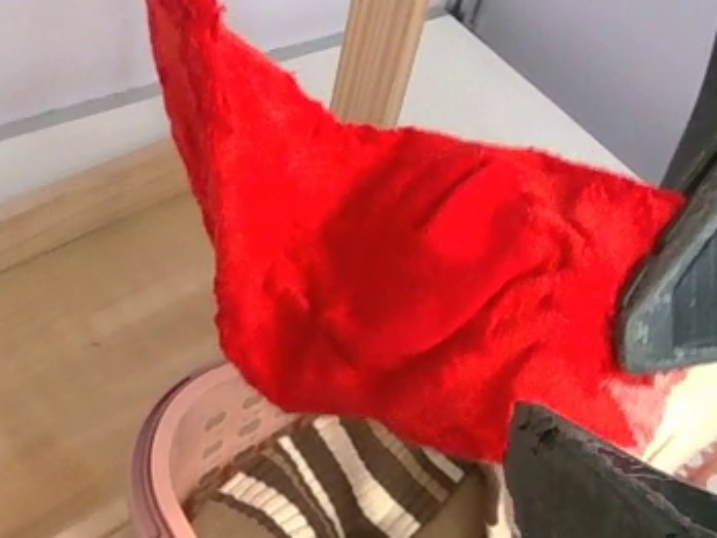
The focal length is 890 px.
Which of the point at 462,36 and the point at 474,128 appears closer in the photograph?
the point at 474,128

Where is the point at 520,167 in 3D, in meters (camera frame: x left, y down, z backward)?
(-0.033, -0.021, -0.194)

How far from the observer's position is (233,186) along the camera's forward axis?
0.584 feet

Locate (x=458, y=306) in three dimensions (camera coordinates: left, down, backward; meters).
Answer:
(-0.019, 0.008, -0.181)

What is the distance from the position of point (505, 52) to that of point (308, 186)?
0.826 m

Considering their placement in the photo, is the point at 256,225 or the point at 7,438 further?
the point at 7,438

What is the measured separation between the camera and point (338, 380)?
18.6 cm

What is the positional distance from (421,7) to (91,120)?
0.325 m

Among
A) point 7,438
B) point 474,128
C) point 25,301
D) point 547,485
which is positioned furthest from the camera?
point 474,128

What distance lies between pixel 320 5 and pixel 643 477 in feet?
2.603

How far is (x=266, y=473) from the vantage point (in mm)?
414

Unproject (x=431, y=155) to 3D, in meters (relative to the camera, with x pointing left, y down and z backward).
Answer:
(-0.015, -0.024, -0.195)

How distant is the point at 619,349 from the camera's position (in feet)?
0.614

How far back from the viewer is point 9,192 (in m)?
0.642

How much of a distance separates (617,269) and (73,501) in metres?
0.395

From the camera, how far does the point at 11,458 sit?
49.9cm

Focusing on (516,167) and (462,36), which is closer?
(516,167)

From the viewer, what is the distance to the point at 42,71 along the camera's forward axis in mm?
694

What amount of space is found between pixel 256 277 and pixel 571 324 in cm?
6.5

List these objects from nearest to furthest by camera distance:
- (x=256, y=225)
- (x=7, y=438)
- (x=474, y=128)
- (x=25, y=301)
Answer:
(x=256, y=225), (x=7, y=438), (x=25, y=301), (x=474, y=128)

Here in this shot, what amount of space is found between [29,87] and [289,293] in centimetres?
58.8

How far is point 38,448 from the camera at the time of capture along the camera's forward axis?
0.508m

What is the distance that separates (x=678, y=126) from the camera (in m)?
0.848
